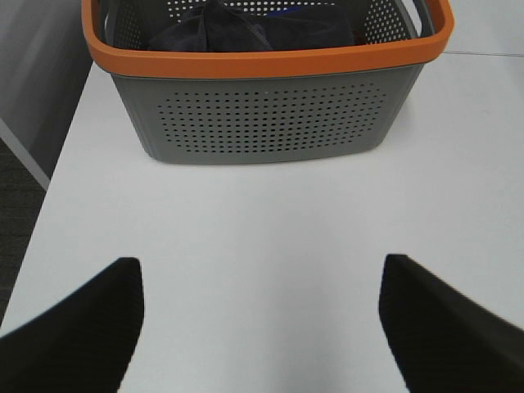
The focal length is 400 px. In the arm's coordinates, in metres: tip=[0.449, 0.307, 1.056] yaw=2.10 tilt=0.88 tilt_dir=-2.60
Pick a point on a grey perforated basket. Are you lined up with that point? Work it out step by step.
Grey perforated basket: pixel (190, 120)
Where the gripper would land, going straight down: (254, 372)
Gap right in the picture ~ -0.075 m
Gap up in the picture ~ 0.246 m
Picture right, in the arm's axes = (cos(yaw), sin(yaw)) = (cos(2.10), sin(2.10)) = (-0.505, 0.863)
Picture up, in the arm's axes = (-sin(yaw), cos(yaw)) = (-0.863, -0.505)
Move = gap right * picture right + gap up * picture up = -0.075 * (-0.505, 0.863) + 0.246 * (-0.863, -0.505) = (-0.174, -0.189) m
Goal = tip + move = (0.449, 0.307) + (-0.174, -0.189) = (0.275, 0.118) m
Distance to move = sqrt((-0.174)**2 + (-0.189)**2) = 0.257 m
Lined up (within 0.02 m)? 0.257 >= 0.02, so no
